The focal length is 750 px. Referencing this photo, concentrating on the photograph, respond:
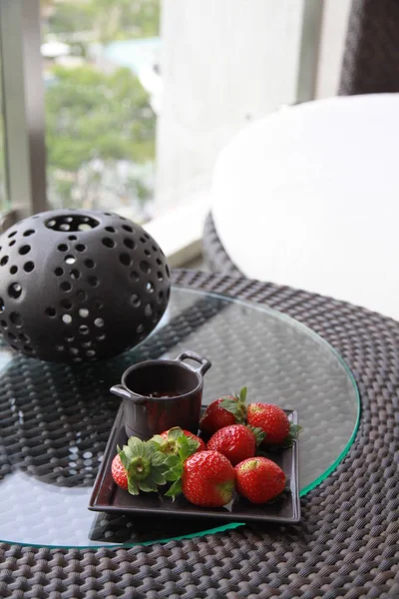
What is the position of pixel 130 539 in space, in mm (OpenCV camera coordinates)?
(-63, 219, 686)

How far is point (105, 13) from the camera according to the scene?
11.8 ft

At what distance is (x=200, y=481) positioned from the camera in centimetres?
68

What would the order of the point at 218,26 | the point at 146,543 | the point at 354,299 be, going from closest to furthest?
the point at 146,543 → the point at 354,299 → the point at 218,26

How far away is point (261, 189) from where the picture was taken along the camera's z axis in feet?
5.17

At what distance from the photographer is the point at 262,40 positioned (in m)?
2.89

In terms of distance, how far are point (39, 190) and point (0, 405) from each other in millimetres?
1060

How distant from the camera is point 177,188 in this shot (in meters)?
3.17

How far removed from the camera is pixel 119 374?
3.17 ft

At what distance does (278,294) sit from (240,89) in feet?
6.24

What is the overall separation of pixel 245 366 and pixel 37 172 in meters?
1.04

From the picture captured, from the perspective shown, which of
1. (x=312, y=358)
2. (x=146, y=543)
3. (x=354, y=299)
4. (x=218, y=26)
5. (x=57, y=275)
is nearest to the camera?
(x=146, y=543)

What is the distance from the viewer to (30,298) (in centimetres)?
87

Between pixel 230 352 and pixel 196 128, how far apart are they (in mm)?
2180

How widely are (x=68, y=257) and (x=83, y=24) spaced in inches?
117

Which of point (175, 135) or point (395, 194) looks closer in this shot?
point (395, 194)

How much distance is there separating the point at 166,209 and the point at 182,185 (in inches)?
12.8

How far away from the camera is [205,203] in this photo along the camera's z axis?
2709mm

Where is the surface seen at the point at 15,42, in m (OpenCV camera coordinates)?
(-0.42, -0.58, 1.71)

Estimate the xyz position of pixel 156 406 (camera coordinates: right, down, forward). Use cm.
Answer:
(-4, 11, 75)

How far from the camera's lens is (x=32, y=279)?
2.86ft

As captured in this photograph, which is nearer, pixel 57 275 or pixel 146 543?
pixel 146 543
